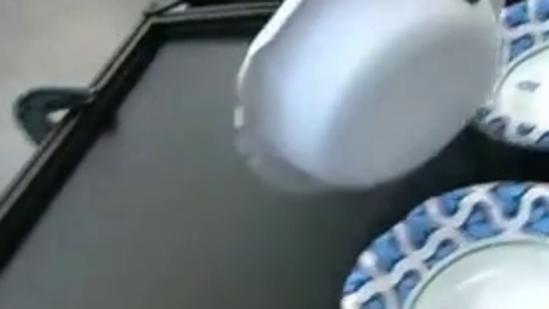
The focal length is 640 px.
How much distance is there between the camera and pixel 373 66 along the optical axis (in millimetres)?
318

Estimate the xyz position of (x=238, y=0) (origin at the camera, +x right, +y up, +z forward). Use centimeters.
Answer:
(-3.4, 16.8, 76.0)

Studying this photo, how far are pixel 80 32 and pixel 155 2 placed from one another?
8.234ft

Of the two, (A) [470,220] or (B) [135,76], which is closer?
(A) [470,220]

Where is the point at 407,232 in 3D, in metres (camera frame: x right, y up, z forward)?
(0.079, -0.046, 0.375)

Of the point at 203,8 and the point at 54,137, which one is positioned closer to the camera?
the point at 54,137

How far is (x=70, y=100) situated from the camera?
2.164 ft

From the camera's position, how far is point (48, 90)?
663 mm

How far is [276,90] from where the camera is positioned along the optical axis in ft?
1.094

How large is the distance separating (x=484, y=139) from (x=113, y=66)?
15.65 inches

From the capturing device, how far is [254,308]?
42.8 cm

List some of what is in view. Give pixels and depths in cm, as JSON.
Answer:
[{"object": "black frame rail", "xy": [70, 169], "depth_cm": 62.6}]

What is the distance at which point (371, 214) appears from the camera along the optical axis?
1.499ft

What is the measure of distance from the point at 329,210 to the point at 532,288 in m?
0.165

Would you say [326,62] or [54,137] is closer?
[326,62]

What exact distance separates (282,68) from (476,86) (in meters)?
0.111

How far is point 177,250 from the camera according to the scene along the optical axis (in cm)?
49.5

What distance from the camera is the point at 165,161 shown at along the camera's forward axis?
0.587 m
